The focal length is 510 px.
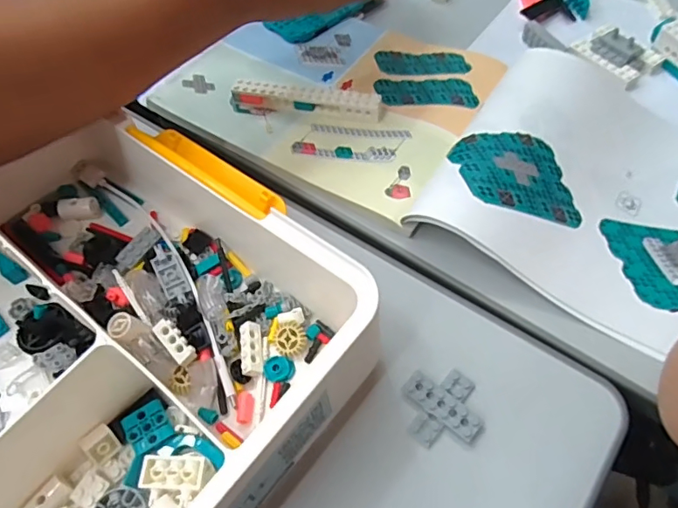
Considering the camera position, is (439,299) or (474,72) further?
(474,72)

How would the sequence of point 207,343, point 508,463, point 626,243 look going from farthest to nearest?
1. point 626,243
2. point 207,343
3. point 508,463

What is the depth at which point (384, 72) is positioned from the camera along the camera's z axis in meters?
0.459

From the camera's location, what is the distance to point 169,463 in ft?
0.891

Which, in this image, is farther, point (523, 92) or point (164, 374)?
point (523, 92)

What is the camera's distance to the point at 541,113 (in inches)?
14.76

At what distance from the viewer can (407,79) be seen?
44.9cm

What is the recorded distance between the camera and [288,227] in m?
0.279

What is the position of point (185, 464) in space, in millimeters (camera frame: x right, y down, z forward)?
(-81, 112, 271)

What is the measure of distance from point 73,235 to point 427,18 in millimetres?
396

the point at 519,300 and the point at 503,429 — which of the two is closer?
the point at 503,429

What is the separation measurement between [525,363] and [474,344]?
0.032m

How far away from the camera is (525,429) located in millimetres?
292

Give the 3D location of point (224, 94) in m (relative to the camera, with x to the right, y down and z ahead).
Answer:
(-0.103, -0.143, 0.458)

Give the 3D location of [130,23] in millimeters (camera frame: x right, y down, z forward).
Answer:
(-127, -140, 309)

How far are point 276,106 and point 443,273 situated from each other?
0.206 meters

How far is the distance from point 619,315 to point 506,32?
0.996ft

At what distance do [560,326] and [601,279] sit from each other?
4.6 cm

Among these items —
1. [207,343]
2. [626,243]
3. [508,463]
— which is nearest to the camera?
[508,463]

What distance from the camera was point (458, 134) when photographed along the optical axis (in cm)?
39.7

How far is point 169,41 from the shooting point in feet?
1.087

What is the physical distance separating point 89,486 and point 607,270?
1.113 feet

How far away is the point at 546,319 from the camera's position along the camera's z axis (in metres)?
0.326
